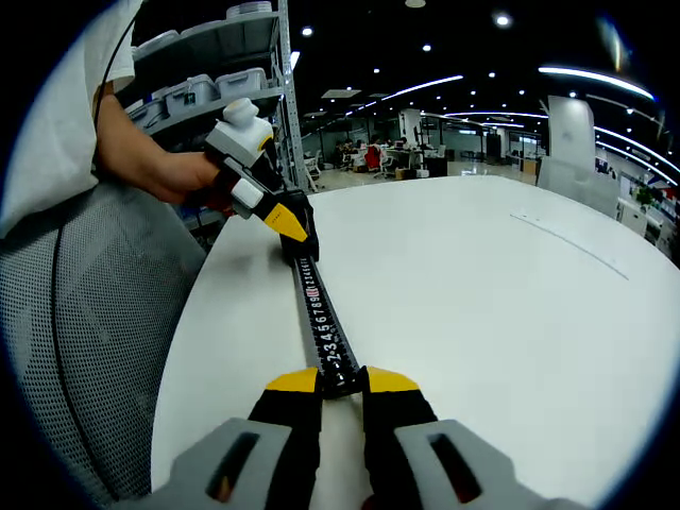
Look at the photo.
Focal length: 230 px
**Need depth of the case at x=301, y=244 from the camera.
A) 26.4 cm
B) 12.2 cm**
A

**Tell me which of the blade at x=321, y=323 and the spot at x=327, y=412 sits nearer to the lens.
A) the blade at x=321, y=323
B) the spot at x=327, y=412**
B

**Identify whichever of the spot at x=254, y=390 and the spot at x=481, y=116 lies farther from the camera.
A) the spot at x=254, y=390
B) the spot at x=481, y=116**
B

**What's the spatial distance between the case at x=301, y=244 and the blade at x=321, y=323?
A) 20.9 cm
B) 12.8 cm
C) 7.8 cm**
B

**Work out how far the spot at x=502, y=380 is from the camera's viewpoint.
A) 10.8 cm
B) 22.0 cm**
A

